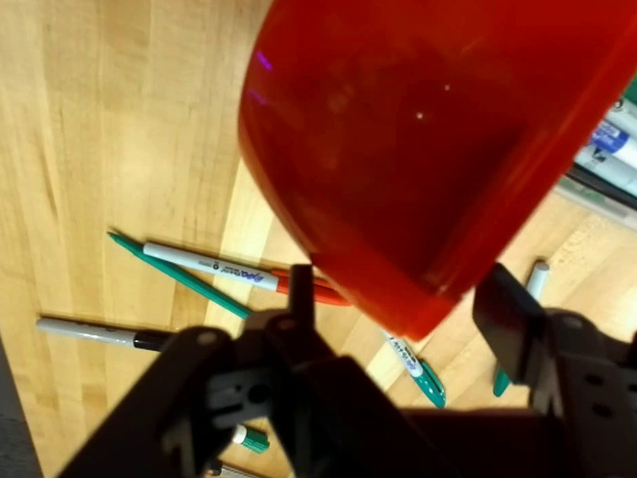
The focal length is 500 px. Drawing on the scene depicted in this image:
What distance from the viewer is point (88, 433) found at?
0.572 m

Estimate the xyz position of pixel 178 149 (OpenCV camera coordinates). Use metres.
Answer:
(-0.076, -0.049, 0.271)

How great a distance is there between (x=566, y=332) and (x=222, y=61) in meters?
0.186

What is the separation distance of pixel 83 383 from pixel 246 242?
287 millimetres

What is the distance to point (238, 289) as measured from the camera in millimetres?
348

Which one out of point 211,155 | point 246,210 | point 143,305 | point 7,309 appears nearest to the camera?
point 211,155

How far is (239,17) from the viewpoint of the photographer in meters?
0.217

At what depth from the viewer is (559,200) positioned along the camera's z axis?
0.863ft

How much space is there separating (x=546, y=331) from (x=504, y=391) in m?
0.283

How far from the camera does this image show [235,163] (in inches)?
10.73

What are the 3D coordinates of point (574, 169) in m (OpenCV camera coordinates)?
(0.118, -0.032, 0.233)

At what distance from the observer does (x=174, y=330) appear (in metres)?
0.397

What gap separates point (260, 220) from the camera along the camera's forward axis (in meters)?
0.299

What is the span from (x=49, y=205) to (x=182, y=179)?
0.328 ft

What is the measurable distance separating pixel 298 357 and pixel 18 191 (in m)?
0.282

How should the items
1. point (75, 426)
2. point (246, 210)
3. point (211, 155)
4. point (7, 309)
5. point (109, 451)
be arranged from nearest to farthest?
1. point (109, 451)
2. point (211, 155)
3. point (246, 210)
4. point (7, 309)
5. point (75, 426)

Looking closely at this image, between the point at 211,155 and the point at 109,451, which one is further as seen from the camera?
the point at 211,155

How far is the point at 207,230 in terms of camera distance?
31.2cm

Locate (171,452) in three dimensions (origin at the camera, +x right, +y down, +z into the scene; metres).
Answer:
(-0.025, 0.036, 0.085)

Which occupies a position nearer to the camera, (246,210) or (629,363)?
(629,363)

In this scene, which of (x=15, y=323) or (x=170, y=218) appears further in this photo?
(x=15, y=323)

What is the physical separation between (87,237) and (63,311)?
0.103 m

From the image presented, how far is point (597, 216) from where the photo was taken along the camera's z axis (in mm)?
267
